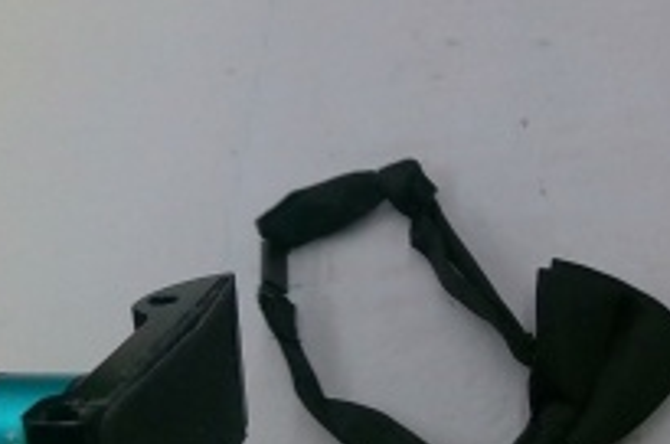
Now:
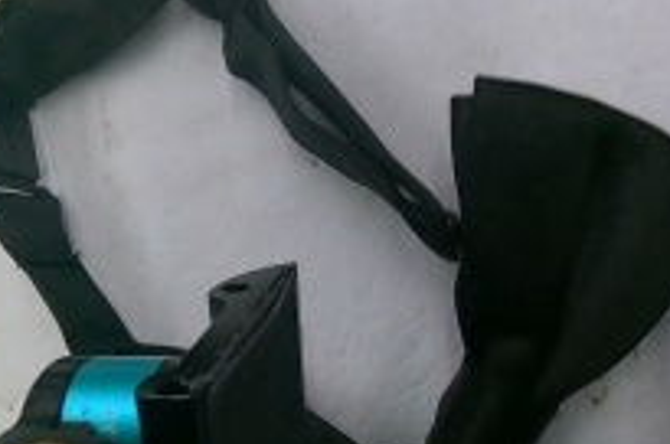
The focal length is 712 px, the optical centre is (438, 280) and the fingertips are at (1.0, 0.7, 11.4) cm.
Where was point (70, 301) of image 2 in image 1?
[295, 364]
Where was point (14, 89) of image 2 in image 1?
[285, 241]
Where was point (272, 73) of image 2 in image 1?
[438, 249]
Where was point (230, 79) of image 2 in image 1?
[410, 250]
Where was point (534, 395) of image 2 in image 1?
[568, 443]
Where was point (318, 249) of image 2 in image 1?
[447, 354]
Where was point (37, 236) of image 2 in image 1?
[281, 324]
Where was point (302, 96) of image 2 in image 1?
[452, 264]
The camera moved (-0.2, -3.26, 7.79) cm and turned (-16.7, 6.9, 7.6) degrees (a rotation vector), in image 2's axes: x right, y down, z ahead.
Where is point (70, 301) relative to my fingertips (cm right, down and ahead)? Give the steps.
Same point in image 1: (295, 364)
Lens distortion: small
With the camera's turn undone = (295, 364) rotated by (16.7, -6.9, -7.6) degrees = (201, 179)
Parallax in x = 201 − 70 = 131 px
Pixels from centre = 201 − 438 = -237 px
Depth = (focal length × move right − pixels from centre × move ahead) / parallax = (712 × (-0.2) − (-237) × 7.79) / 131 = (-142.4 − (-1846.23)) / 131 = 1703.83 / 131 = 13.0 cm
Right of the camera = (x − centre x) × depth / focal length = (70 − 438) × 13.0 / 712 = -6.7 cm
Down from the camera = (y − centre y) × depth / focal length = (301 − 280) × 13.0 / 712 = 0.4 cm
From the fingertips = (right, down, depth) − fingertips = (-6.7, 0.4, 13.0) − (1.0, 0.7, 11.4) = (-7.7, -0.3, 1.6) cm
Would the fingertips close on that exact spot? no
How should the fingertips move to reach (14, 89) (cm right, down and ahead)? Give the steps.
Same point in image 1: (285, 241)
Lens distortion: small
With the camera's turn undone = (285, 241) rotated by (16.7, -6.9, -7.6) degrees = (161, 48)
Parallax in x = 161 − 14 = 147 px
Pixels from centre = 161 − 438 = -277 px
Depth = (focal length × move right − pixels from centre × move ahead) / parallax = (712 × (-0.2) − (-277) × 7.79) / 147 = (-142.4 − (-2157.83)) / 147 = 2015.43 / 147 = 13.7 cm
Right of the camera = (x − centre x) × depth / focal length = (14 − 438) × 13.7 / 712 = -8.2 cm
Down from the camera = (y − centre y) × depth / focal length = (89 − 280) × 13.7 / 712 = -3.7 cm
From the fingertips = (right, down, depth) − fingertips = (-8.2, -3.7, 13.7) − (1.0, 0.7, 11.4) = (-9.2, -4.4, 2.3) cm
Would the fingertips close on that exact spot? no
